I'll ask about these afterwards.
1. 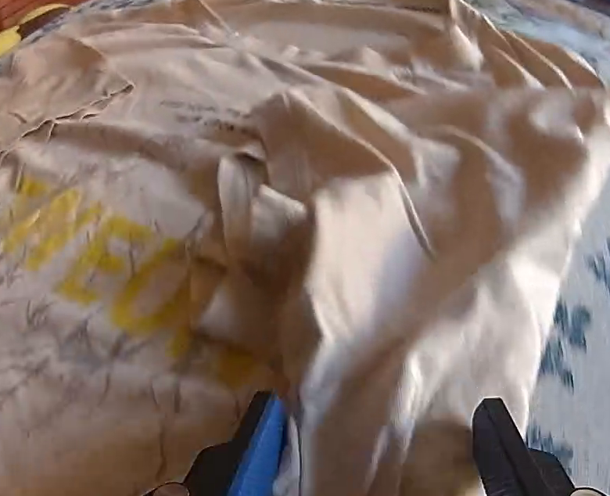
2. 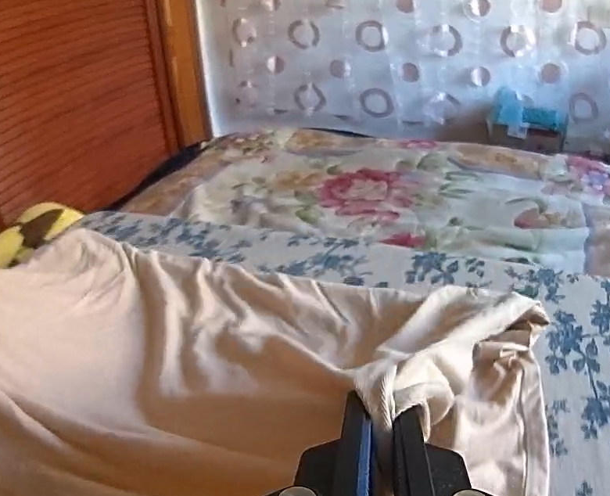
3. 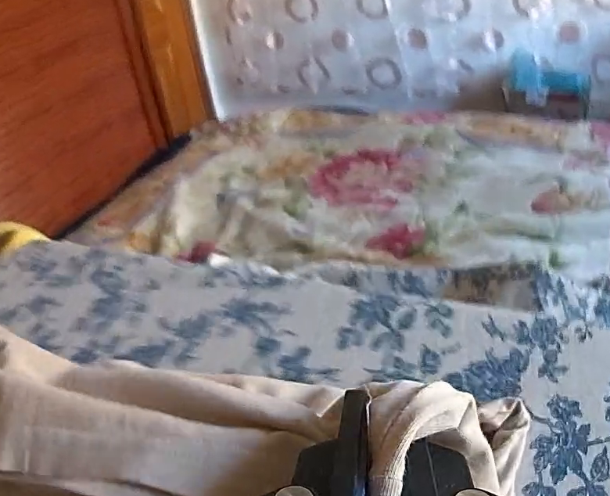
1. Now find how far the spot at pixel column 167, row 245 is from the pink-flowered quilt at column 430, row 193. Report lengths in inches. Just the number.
21.5
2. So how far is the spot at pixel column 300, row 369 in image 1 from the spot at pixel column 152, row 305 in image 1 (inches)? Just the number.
2.8
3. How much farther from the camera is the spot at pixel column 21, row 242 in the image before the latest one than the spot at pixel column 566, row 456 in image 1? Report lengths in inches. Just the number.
23.3
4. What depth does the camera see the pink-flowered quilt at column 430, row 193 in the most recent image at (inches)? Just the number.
38.0
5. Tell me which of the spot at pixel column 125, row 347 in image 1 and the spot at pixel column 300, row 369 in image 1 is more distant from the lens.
spot at pixel column 125, row 347 in image 1
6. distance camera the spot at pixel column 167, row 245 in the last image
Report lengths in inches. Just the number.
37.6
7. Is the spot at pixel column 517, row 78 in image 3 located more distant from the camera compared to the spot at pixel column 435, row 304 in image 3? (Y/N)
Y
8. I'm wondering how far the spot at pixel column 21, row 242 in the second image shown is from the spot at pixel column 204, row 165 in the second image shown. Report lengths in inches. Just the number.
29.7
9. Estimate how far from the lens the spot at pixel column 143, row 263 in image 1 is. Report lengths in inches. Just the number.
7.3
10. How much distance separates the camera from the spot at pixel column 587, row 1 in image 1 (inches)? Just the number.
53.8
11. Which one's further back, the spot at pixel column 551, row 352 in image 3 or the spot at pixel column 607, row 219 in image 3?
spot at pixel column 607, row 219 in image 3
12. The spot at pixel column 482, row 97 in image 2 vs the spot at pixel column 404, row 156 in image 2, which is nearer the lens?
spot at pixel column 404, row 156 in image 2
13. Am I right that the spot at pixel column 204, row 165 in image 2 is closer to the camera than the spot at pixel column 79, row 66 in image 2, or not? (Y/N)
N
